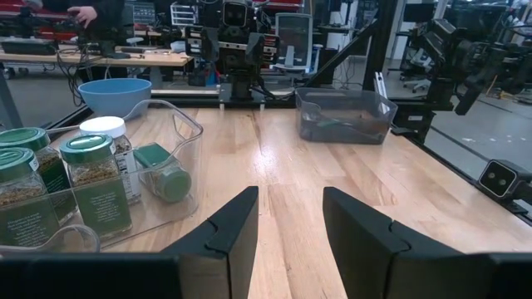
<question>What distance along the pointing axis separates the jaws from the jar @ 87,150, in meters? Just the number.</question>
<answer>0.135</answer>
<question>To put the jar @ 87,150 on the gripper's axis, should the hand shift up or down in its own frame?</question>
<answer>down</answer>
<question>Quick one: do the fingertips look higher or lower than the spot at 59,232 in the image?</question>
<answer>higher</answer>
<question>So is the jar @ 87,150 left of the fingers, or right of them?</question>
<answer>left</answer>
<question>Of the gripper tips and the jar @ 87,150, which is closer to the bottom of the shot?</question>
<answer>the gripper tips</answer>
